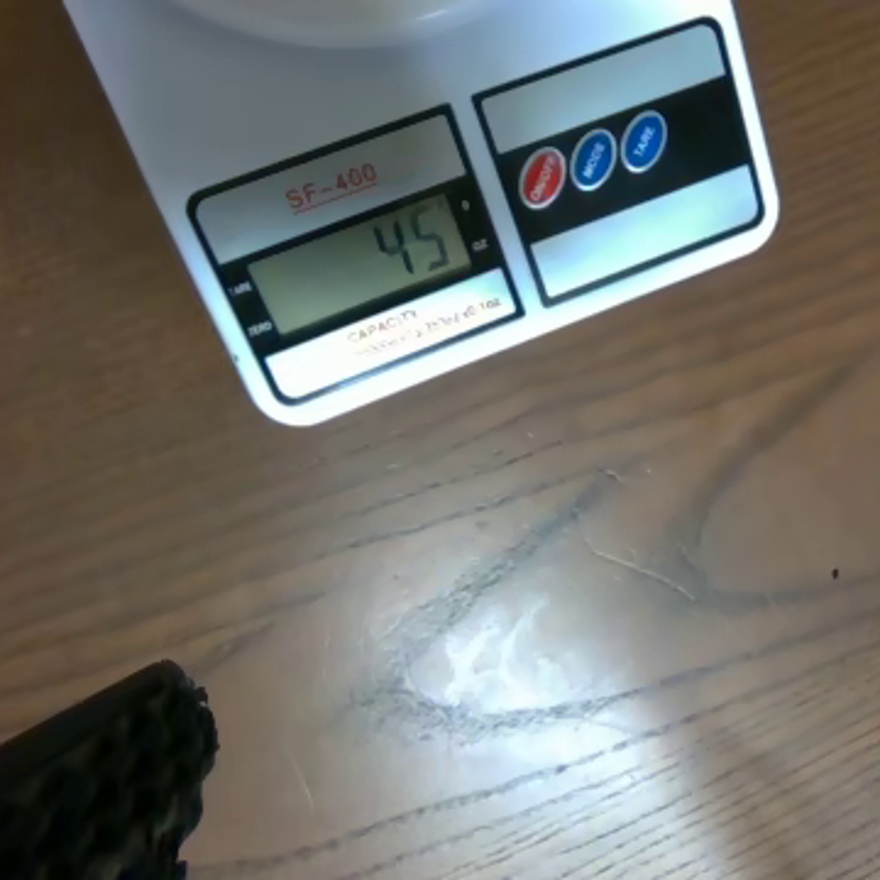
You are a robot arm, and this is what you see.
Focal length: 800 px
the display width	0.02 meters
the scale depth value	0.20 meters
